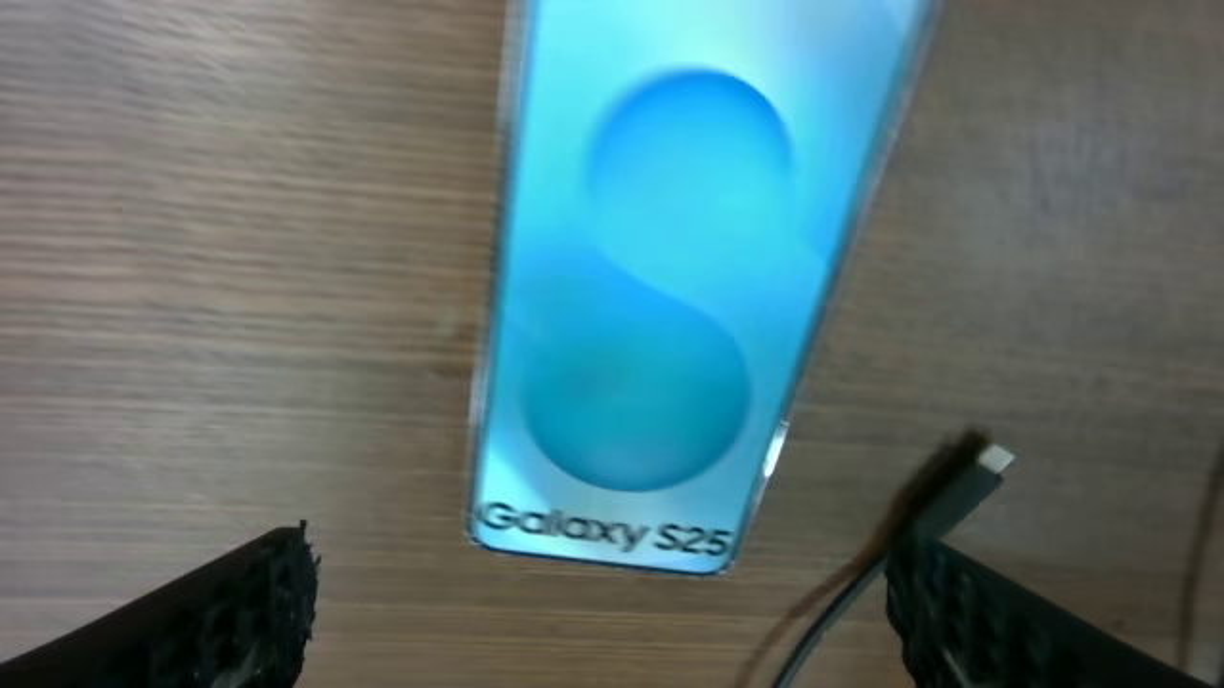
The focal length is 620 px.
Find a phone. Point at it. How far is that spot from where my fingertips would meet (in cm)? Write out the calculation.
Where the fingertips would meet: pixel (607, 565), depth ≈ 9.5 cm
Phone: pixel (702, 107), depth ≈ 11.2 cm
Ahead = object depth - fingertip depth = 11.2 - 9.5 = 1.7 cm
Right of the fingertips ≈ 1.7 cm
Down from the fingertips ≈ -7.7 cm
Distance = √(ahead² + right² + down²) = √(1.7² + 1.7² + (-7.7)²) = 8.1 cm
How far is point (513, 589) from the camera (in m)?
0.175
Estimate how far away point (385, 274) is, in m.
0.132
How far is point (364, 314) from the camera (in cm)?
13.6
